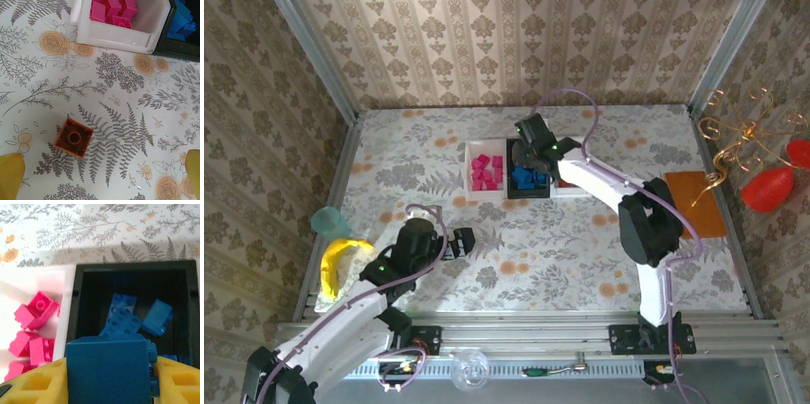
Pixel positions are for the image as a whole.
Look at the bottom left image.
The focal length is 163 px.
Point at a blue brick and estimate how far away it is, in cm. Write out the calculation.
Location: (105, 360)
Opposite edges: (67, 372), (149, 368)
Apparent size = sqrt((149 - 67)^2 + (372 - 368)^2) = 82 px
Real size ≈ 3.8 cm
Distance = focal length * real size / apparent size = 163 * 3.8 / 82 = 7.6 cm
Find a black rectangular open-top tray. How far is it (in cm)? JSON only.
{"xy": [134, 266], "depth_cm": 16.2}
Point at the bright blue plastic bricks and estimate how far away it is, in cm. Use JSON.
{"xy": [122, 316], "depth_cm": 18.3}
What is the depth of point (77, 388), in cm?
7.3
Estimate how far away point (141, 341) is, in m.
0.073
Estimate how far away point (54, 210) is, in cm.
31.4
